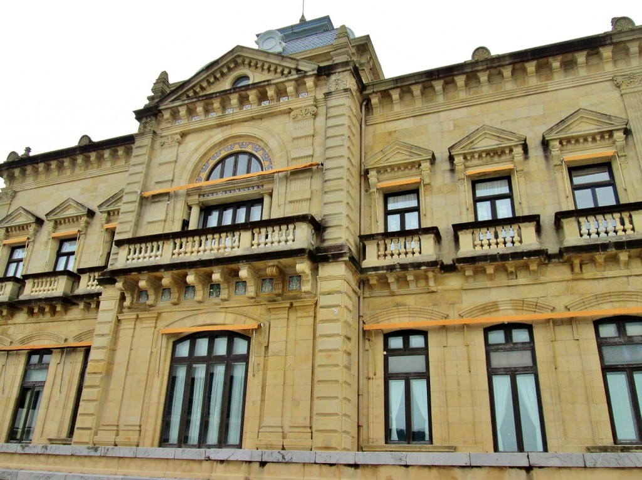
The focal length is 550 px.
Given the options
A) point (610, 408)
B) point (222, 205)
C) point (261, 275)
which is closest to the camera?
point (610, 408)

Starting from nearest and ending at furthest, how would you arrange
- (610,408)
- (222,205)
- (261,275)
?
(610,408) → (261,275) → (222,205)

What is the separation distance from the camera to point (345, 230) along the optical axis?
55.4 ft

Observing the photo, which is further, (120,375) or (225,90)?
(225,90)

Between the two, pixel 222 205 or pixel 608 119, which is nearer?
pixel 608 119

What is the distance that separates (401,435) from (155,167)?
13255mm

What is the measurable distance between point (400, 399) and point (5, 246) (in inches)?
740

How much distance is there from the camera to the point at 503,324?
15.8 meters

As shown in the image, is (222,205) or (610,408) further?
(222,205)

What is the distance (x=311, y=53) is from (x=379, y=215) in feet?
27.1

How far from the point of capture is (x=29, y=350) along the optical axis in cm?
2120

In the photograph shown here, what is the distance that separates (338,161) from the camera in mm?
18078

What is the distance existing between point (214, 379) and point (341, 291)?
15.6 ft

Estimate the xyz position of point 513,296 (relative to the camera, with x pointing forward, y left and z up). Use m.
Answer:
(15.85, -5.49, -1.62)

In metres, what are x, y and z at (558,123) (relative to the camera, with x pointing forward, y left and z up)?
(17.53, -7.50, 3.70)

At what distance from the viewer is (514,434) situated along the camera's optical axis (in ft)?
47.6

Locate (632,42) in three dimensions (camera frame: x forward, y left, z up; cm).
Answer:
(1775, -999, 633)

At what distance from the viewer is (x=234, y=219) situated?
64.6ft

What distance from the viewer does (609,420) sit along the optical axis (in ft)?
45.3

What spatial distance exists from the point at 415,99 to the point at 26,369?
17.6m

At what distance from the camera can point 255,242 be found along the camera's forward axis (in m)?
16.8

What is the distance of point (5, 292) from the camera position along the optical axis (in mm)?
22094

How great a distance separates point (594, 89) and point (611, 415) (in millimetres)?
10280
